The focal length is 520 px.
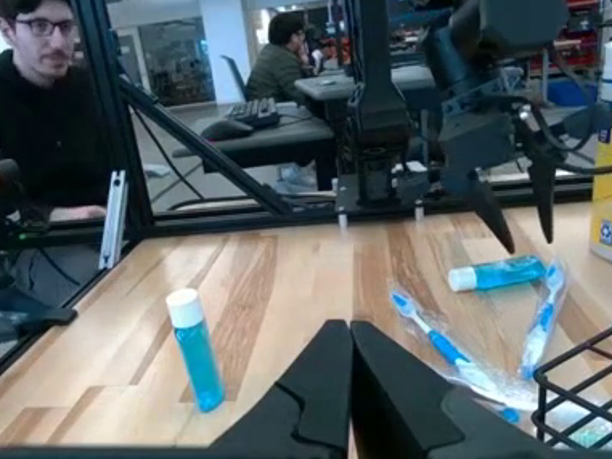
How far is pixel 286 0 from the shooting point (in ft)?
14.593

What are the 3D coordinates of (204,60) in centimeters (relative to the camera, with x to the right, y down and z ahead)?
(-89.0, -148.6, 465.0)

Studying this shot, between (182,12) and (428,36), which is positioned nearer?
(428,36)

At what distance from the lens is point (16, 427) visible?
15.30 inches

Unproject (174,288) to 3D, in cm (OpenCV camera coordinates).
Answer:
(-15.4, 6.9, 60.7)

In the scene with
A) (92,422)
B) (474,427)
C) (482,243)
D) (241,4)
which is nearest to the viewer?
(474,427)

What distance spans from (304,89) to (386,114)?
72.1 centimetres

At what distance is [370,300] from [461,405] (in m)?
0.458

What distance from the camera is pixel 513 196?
0.739m

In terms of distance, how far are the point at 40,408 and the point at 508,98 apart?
445mm

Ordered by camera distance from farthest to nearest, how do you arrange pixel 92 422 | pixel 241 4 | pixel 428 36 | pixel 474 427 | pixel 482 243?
pixel 241 4 → pixel 482 243 → pixel 428 36 → pixel 92 422 → pixel 474 427

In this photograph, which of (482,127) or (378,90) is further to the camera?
(378,90)

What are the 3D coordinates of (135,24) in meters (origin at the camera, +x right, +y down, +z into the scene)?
(-1.465, -1.757, 4.542)

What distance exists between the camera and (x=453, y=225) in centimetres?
69.1

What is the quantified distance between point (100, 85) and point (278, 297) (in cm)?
40.7

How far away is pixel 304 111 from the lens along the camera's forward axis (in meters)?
1.370

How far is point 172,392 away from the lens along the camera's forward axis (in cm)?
41.0

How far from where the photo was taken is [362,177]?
2.446 ft

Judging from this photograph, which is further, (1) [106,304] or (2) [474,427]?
(1) [106,304]

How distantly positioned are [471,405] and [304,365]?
2.6 cm

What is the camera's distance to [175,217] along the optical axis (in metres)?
0.828

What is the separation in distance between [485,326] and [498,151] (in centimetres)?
15.3

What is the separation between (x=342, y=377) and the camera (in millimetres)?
77
